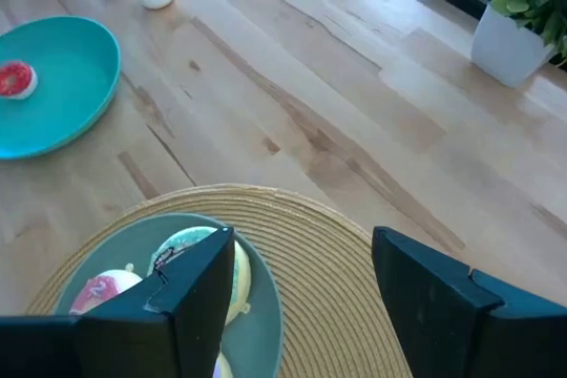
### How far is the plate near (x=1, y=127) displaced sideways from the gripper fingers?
That's 316mm left.

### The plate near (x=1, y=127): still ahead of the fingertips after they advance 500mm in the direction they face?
no

